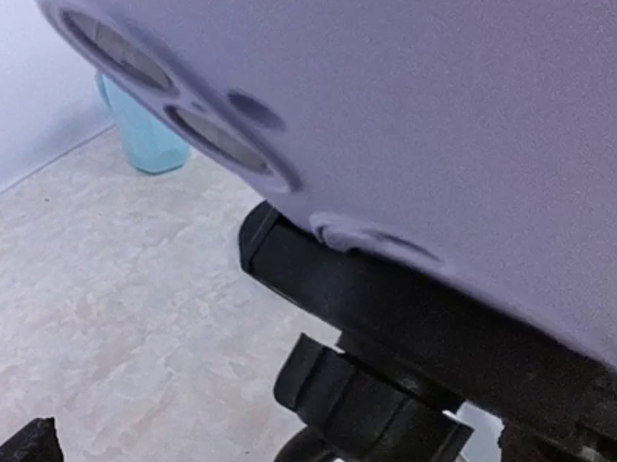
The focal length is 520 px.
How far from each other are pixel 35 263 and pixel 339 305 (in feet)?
1.318

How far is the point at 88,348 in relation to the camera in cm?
33.5

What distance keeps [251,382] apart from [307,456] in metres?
0.239

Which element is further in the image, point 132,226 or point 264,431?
point 132,226

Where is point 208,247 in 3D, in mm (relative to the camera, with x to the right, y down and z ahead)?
(-81, 14, 420)

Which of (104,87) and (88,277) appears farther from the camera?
(104,87)

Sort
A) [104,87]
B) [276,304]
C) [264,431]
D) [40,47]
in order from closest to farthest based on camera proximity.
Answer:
[264,431] → [276,304] → [104,87] → [40,47]

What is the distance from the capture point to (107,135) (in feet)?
1.896

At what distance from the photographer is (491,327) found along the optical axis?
69mm

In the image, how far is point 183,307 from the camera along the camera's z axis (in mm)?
367

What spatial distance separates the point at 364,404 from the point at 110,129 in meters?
0.587

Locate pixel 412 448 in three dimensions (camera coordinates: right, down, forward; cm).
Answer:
(1.6, 3.4, 7.5)

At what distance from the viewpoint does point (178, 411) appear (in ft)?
0.981

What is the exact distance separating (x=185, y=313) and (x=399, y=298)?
310 mm

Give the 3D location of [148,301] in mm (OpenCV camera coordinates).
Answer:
(-118, 54, 372)

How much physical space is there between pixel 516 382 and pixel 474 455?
0.236 m

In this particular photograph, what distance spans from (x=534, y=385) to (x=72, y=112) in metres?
0.620

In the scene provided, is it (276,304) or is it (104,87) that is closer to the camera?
(276,304)

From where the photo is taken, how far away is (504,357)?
68 mm

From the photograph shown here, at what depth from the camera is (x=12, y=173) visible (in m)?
0.522

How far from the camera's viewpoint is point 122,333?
346mm

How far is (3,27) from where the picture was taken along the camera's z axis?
0.451 meters

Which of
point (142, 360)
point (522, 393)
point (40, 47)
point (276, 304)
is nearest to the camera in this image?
point (522, 393)
